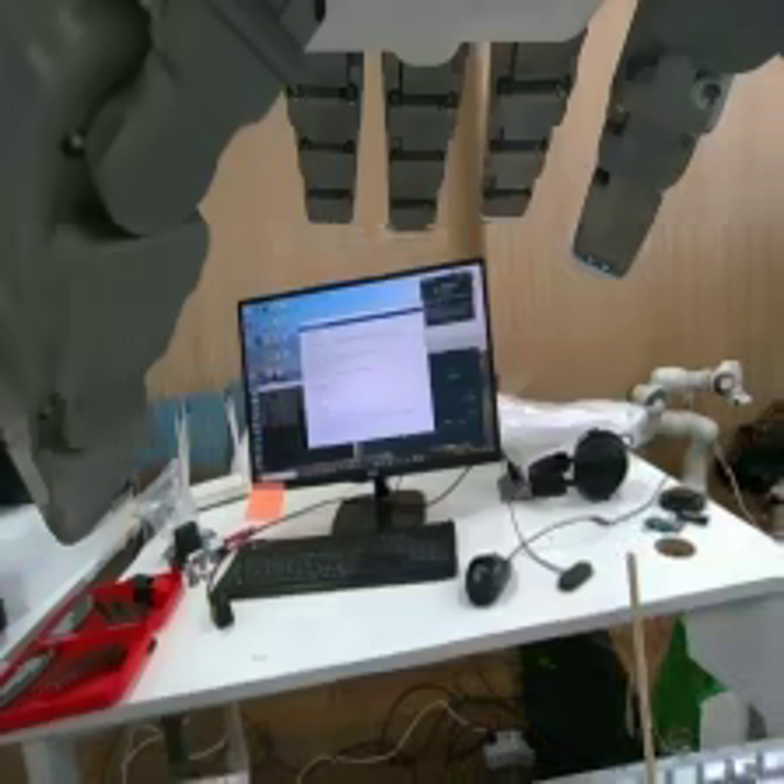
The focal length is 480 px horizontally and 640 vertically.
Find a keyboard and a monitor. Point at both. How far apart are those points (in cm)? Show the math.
Keyboard: pixel (421, 554), depth ≈ 86.9 cm
Monitor: pixel (376, 379), depth ≈ 102.9 cm
Difference in the image plane ≈ 25.8 cm
Depth difference = 102.9 - 86.9 = 16.0 cm
Straight-line distance = √(difference in the image plane² + depth difference²) = √(25.8² + 16.0²) = 30.4 cm
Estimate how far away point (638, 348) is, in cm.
267.0
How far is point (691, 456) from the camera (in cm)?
259.1
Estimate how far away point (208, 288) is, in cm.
273.1
